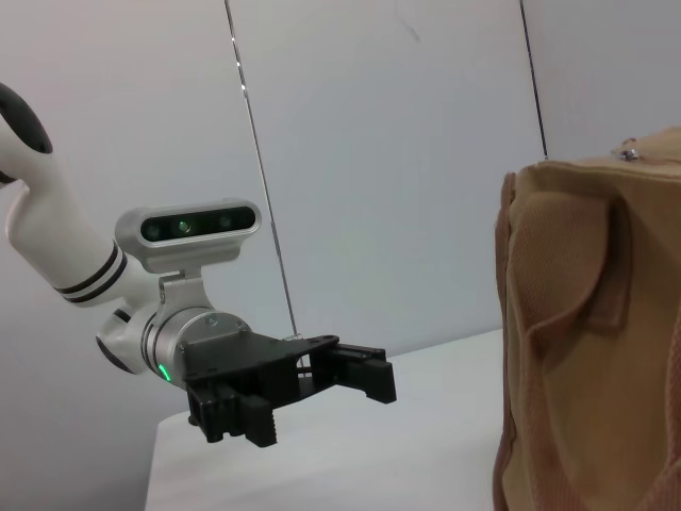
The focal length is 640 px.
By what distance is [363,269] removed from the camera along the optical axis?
91.6 cm

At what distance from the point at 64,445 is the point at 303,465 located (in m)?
0.384

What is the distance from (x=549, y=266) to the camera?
197 millimetres

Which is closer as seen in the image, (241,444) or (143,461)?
(241,444)

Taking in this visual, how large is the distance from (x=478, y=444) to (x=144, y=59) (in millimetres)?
614

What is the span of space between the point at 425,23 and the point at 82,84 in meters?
0.455

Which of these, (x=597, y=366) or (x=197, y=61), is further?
(x=197, y=61)

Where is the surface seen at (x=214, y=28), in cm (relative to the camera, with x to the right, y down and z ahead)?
(-17.1, -29.5, 83.6)

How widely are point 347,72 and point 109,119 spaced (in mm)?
316

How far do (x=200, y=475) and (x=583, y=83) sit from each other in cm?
65.7

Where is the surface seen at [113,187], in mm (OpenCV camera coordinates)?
(-305, -90, 844)

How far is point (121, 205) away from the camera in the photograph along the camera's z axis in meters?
0.849

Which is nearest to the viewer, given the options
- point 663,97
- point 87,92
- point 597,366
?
point 597,366

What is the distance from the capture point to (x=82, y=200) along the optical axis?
0.836 m

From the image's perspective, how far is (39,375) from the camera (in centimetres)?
83.3

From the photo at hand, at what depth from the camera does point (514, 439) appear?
20.7 cm

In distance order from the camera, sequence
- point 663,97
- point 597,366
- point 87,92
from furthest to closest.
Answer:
point 87,92
point 663,97
point 597,366

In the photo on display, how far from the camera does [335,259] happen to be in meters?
0.907

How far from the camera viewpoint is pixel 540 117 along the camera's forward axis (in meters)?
0.935

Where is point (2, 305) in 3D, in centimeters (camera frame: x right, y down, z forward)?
(-43.1, 6.0, 81.4)

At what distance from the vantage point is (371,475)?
601 millimetres

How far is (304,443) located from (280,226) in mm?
311

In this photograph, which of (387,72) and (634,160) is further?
(387,72)
